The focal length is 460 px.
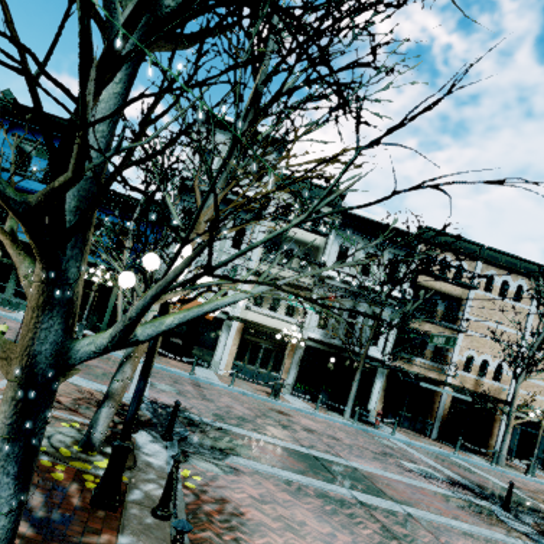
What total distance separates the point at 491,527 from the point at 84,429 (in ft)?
34.6

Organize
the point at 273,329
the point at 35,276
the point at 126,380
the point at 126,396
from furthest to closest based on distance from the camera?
the point at 273,329 → the point at 126,396 → the point at 126,380 → the point at 35,276

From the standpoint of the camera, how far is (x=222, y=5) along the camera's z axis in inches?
83.0

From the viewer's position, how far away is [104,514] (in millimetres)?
5642

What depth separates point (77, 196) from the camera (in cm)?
256

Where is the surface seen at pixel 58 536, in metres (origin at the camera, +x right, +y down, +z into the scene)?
(-2.39, 2.96, 4.78)

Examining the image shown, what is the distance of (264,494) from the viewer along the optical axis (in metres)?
8.99

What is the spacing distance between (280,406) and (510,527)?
10443mm

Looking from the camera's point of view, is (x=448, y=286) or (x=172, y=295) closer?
(x=172, y=295)

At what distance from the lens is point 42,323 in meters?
2.47

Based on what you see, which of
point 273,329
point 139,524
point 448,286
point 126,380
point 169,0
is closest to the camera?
point 169,0

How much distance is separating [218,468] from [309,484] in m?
2.41

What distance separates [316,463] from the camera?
12.9 m

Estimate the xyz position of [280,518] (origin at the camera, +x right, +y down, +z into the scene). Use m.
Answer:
(0.09, 4.28, 8.04)

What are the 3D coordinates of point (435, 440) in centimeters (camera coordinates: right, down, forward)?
(894, 963, 2785)

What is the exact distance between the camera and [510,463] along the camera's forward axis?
1129 inches

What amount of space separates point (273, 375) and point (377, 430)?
6265 millimetres

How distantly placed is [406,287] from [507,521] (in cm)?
1622

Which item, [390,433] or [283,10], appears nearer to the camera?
[283,10]

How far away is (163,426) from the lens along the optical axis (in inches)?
438

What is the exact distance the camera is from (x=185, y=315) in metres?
2.60

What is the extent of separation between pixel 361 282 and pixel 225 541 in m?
20.7

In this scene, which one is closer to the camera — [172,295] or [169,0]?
[172,295]
